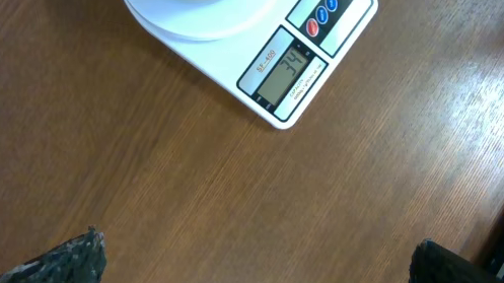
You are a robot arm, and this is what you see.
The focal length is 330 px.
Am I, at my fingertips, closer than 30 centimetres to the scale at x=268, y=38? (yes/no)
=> Yes.
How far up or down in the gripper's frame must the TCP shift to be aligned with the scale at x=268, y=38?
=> 2.5 centimetres up.
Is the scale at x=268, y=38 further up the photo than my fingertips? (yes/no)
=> Yes.
